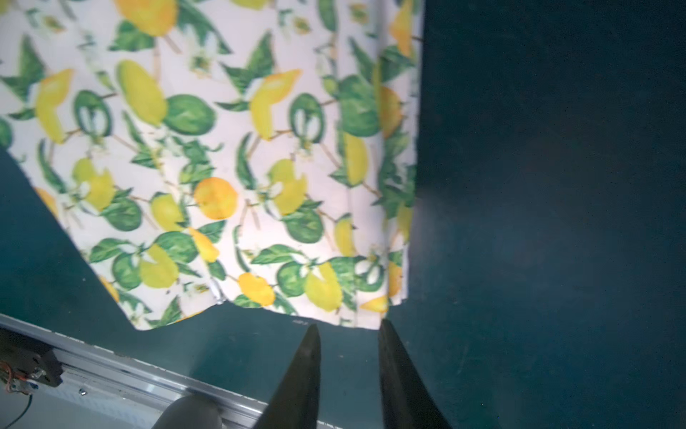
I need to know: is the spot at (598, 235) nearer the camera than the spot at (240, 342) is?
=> Yes
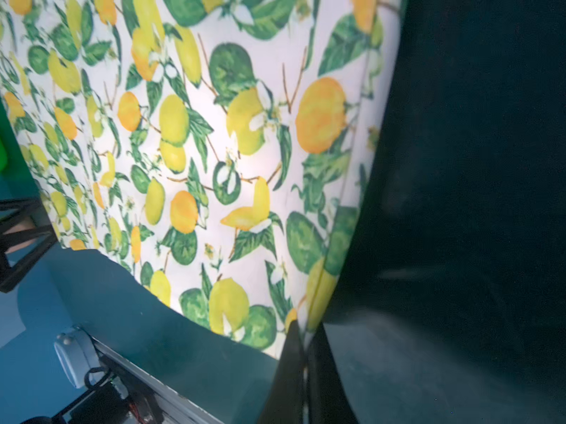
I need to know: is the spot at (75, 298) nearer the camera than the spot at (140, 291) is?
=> No
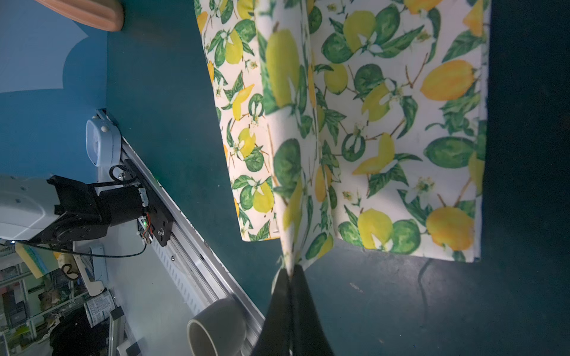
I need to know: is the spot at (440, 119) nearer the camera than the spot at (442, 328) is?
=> Yes
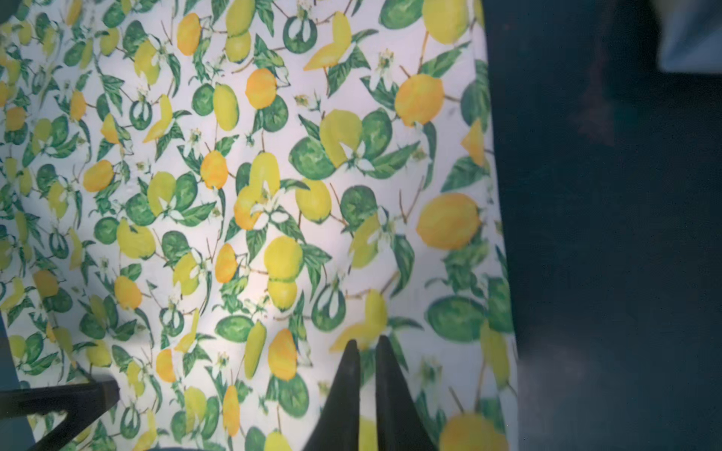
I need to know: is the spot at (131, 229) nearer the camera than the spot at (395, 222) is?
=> No
